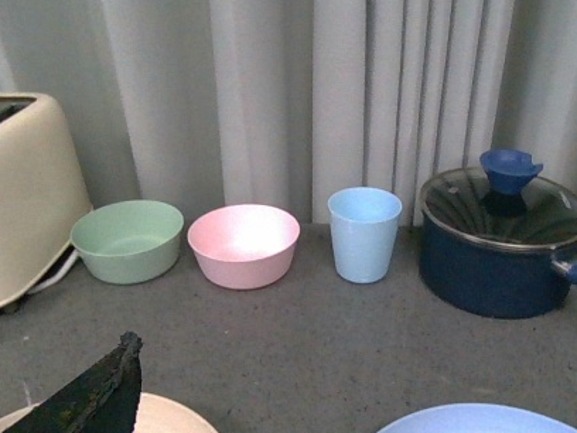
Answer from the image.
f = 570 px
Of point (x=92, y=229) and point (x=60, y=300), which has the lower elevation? Point (x=60, y=300).
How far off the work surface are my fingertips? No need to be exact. 28 cm.
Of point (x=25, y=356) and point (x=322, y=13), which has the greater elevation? Point (x=322, y=13).
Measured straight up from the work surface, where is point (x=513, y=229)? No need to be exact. 8 cm.
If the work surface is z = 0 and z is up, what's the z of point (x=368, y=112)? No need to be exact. 14 cm.
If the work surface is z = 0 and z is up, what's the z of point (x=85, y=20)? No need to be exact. 23 cm.
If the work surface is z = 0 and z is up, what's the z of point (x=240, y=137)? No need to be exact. 11 cm.
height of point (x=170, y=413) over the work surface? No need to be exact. 3 cm.
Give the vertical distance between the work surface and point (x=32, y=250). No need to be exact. 5 cm.
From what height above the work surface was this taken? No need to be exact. 35 cm.
